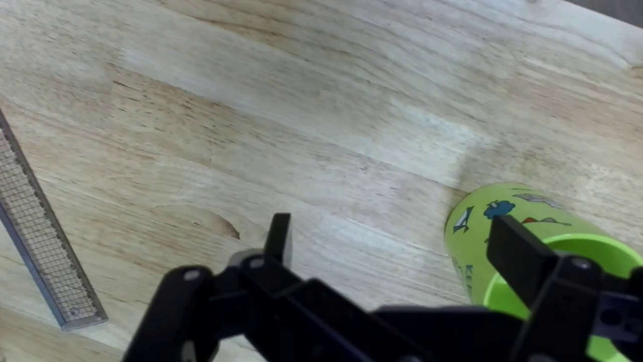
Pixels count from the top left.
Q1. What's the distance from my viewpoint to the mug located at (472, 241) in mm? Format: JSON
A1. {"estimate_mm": 227}

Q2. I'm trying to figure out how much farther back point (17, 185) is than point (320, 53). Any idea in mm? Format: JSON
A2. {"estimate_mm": 51}

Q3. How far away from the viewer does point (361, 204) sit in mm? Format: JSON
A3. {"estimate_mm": 289}

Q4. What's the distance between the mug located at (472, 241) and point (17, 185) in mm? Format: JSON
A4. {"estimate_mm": 362}

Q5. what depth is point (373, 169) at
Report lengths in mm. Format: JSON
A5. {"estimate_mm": 280}

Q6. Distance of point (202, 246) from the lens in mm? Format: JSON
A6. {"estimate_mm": 312}

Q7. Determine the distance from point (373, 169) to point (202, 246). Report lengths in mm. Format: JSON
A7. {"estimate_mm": 158}

